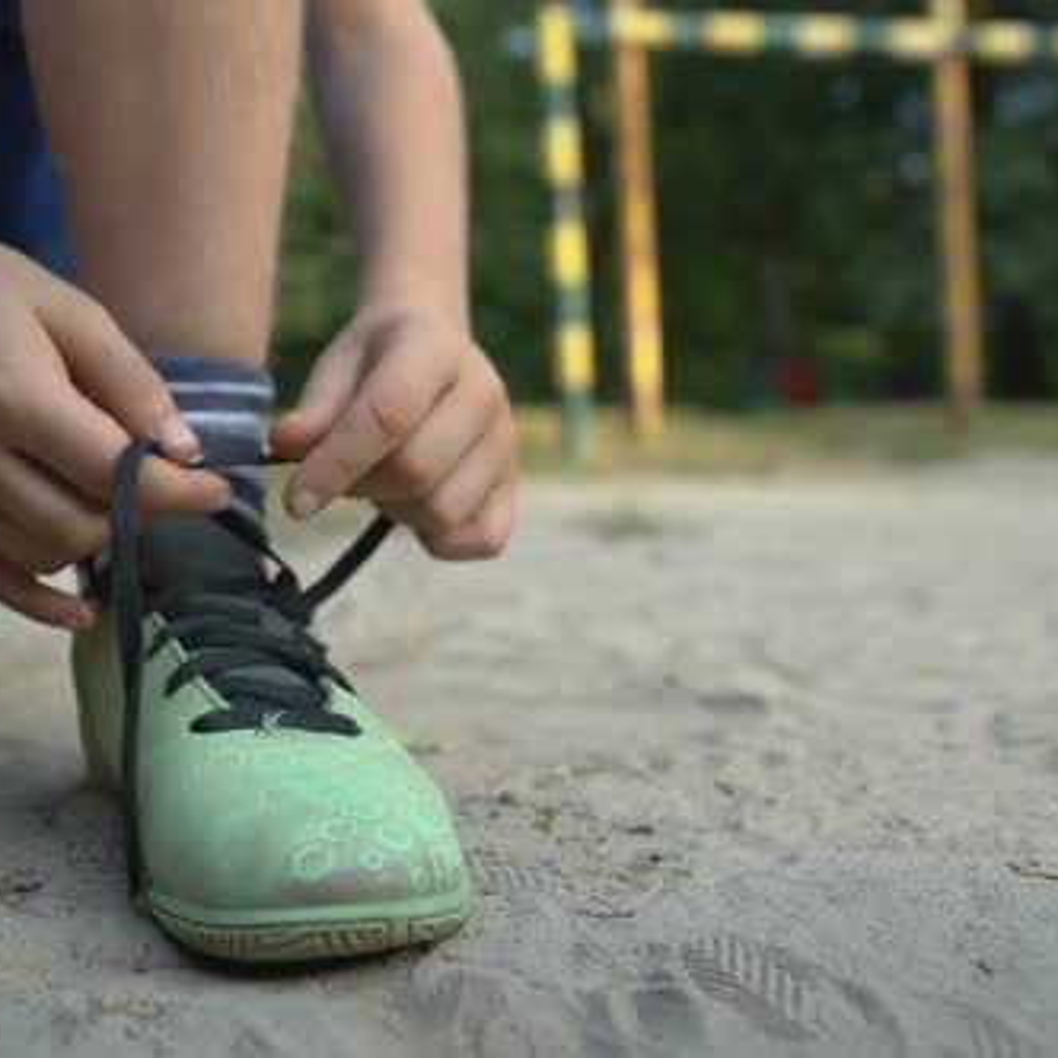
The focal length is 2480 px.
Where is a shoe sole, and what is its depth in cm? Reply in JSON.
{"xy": [310, 928], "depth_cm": 61.7}
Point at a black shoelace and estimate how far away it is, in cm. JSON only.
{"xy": [224, 638], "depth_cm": 71.0}
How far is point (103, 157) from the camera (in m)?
0.713
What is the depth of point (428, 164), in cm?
77.3
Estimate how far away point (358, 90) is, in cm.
79.4
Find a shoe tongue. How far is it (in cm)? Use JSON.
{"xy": [208, 572], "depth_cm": 73.5}
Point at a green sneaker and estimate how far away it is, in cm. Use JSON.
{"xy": [253, 753], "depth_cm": 66.5}
